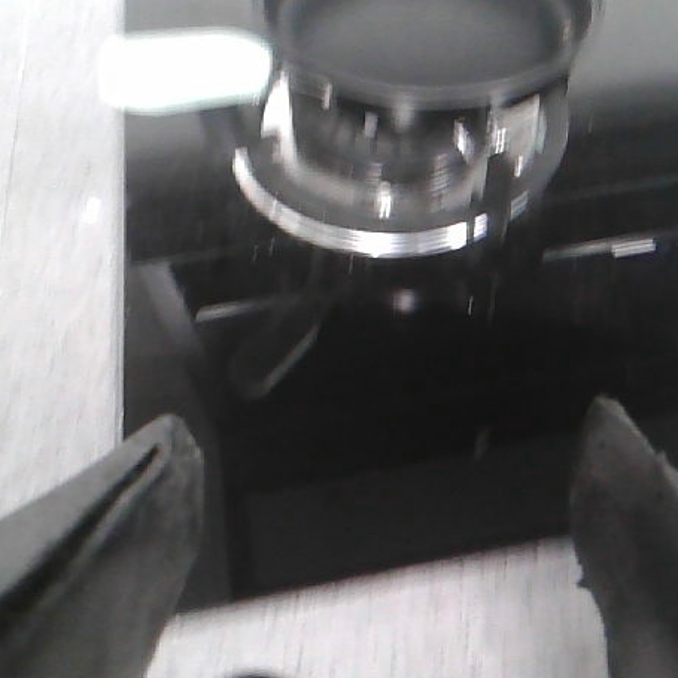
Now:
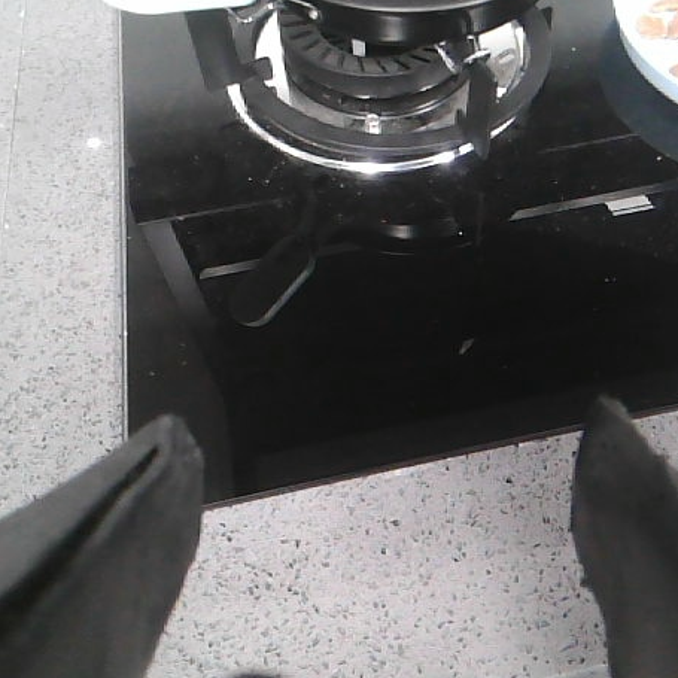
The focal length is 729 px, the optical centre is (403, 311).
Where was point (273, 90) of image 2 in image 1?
[280, 167]
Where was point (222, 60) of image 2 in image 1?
[229, 134]
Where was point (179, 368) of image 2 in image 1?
hidden
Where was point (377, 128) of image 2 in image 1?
[388, 209]
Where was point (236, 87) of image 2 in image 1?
[242, 158]
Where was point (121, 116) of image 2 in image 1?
[121, 183]
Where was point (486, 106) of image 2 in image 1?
[501, 189]
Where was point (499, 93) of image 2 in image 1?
[518, 171]
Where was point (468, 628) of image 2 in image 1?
out of view
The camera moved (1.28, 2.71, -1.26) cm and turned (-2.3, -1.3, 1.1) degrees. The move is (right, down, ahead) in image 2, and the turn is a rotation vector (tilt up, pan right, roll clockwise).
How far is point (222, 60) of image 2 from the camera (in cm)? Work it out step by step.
Match in image 1: (229, 134)
Lens distortion: small
With the camera's turn undone = (229, 134) rotated by (2.3, 1.3, -1.1) degrees = (241, 107)
Disparity in y = 107 - 60 = 47 px
Pixels from centre = 107 - 311 = -204 px
Depth = (focal length × move down - pixels from centre × move ahead) / disparity = (729 × 2.71 - (-204) × (-1.26)) / 47 = (1975.59 - 257.04) / 47 = 1718.55 / 47 = 36.6 cm
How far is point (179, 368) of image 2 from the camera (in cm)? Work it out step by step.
Match in image 1: hidden, so can't triangulate
Depth ≈ 31.9 cm
